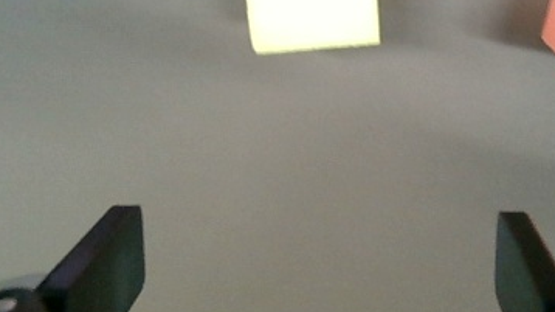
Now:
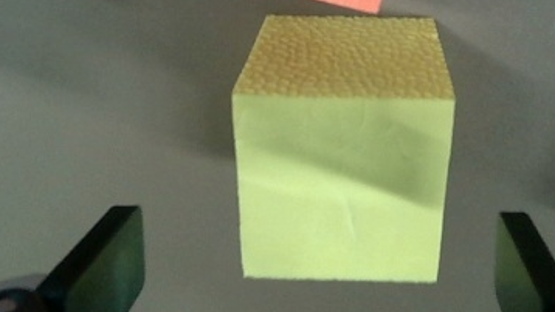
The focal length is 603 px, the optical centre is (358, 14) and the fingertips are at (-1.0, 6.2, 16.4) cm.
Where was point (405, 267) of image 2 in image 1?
[356, 31]
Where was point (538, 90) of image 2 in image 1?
out of view
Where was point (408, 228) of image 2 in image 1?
out of view
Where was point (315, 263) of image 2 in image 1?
[299, 36]
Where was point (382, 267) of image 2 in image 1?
[342, 33]
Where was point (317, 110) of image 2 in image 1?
out of view
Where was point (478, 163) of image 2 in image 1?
[415, 5]
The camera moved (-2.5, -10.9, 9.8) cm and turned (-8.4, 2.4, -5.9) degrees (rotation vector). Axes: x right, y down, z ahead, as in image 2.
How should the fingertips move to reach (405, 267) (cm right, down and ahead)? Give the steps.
Match in image 1: (356, 31)
Lens distortion: small
Without the rotation = (356, 31) rotated by (8.4, -2.4, 5.9) degrees = (333, -59)
Disparity in y = -59 - 267 = -326 px
Pixels from centre = -59 - 14 = -73 px
Depth = (focal length · move down - pixels from centre · move ahead) / disparity = (603 · (-10.9) - (-73) · 9.8) / (-326) = (-6572.7 - (-715.4)) / (-326) = -5857.3 / (-326) = 18.0 cm
Right of the camera = (x - centre x) · depth / focal length = (405 - 358) · 18.0 / 603 = 1.4 cm
Down from the camera = (y - centre y) · depth / focal length = (267 - 14) · 18.0 / 603 = 7.6 cm
From the fingertips = (right, down, depth) - fingertips = (1.4, 7.6, 18.0) - (-1.0, 6.2, 16.4) = (2.4, 1.4, 1.6) cm
Between the fingers? maybe
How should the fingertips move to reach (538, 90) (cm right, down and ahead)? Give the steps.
Match in image 1: out of view, so can't triangulate
Depth by eye ≈ 22.4 cm
Right of the camera = (x - centre x) · depth / focal length = (538 - 358) · 22.4 / 603 = 6.7 cm
Down from the camera = (y - centre y) · depth / focal length = (90 - 14) · 22.4 / 603 = 2.8 cm
From the fingertips = (right, down, depth) - fingertips = (6.7, 2.8, 22.4) - (-1.0, 6.2, 16.4) = (7.7, -3.4, 6.0) cm
Between the fingers? no
